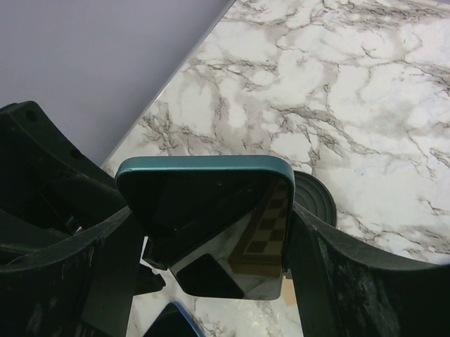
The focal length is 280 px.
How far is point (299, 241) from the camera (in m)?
0.111
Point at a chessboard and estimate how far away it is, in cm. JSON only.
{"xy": [256, 253], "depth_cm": 13.7}
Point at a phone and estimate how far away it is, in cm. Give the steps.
Location: (213, 213)
Endpoints: (143, 227), (288, 227)
Apparent size = 288 - 143 = 145 px
Physical size ~ 6.6 cm
Distance = focal length * physical size / apparent size = 280 * 6.6 / 145 = 12.7 cm
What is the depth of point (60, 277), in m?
0.073
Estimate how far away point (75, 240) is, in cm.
9.4
